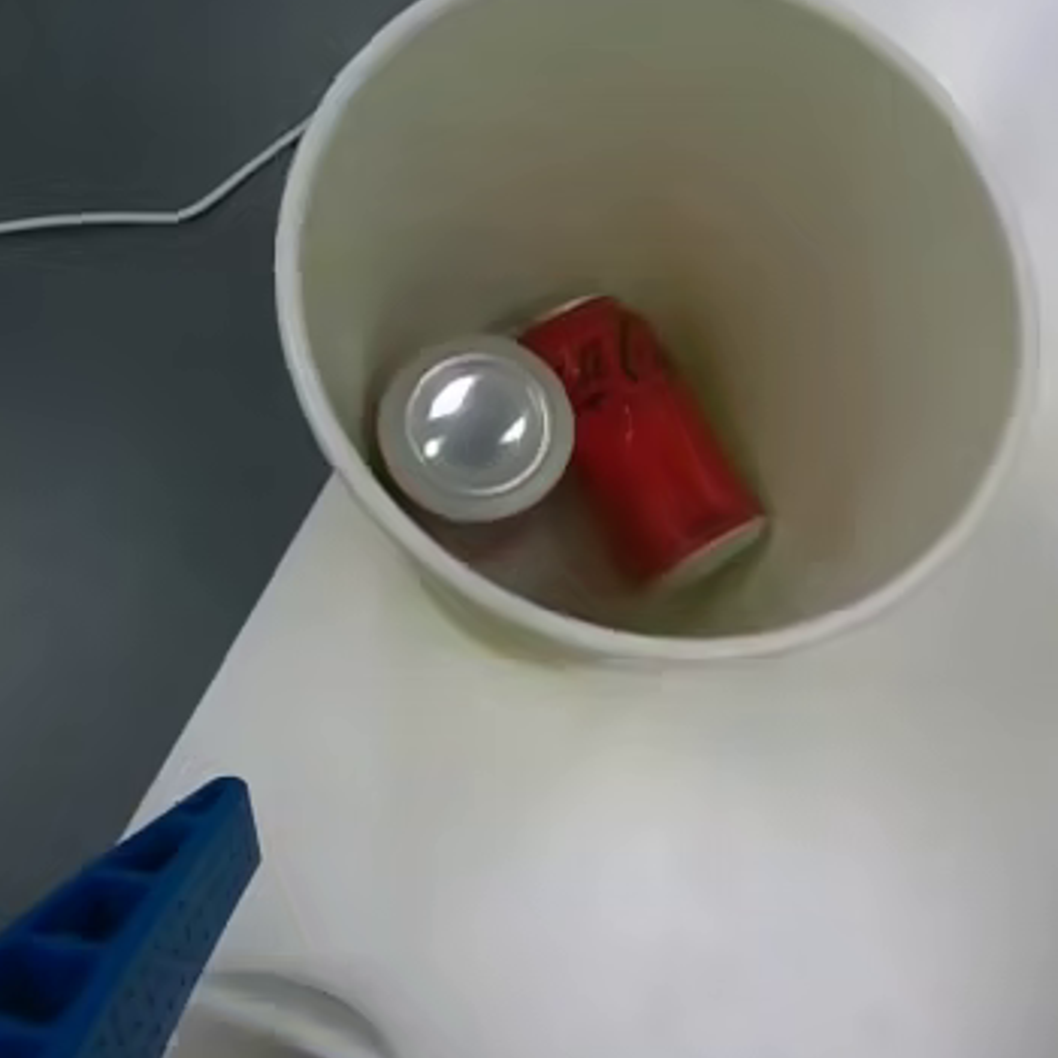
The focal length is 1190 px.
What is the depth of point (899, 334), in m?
0.40
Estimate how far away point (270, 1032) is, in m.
0.25
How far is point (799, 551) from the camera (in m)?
0.45
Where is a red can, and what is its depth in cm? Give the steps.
Position in the image: (651, 470)
Edge pixels: (552, 311), (711, 568)
Size in pixels = √((711 - 552)² + (568 - 311)²) = 302 px
Physical size ≈ 12.6 cm
Distance = focal length × physical size / size in pixels = 1190 × 12.6 / 302 = 49.6 cm
